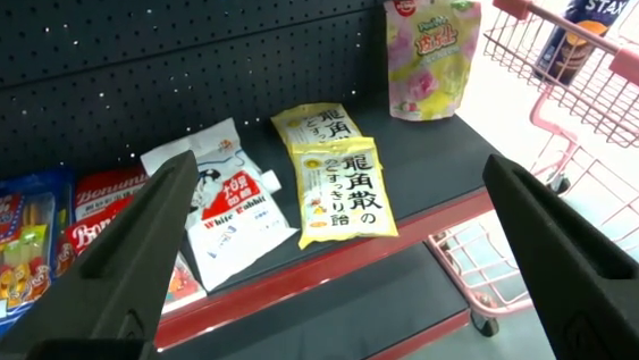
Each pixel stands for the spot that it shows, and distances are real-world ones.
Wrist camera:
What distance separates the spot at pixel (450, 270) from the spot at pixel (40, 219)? Around 80.2 cm.
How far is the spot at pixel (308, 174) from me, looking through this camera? Around 55.5 cm.
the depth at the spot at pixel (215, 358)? Around 76.7 cm.
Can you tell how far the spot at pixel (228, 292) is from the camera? Around 46.1 cm.
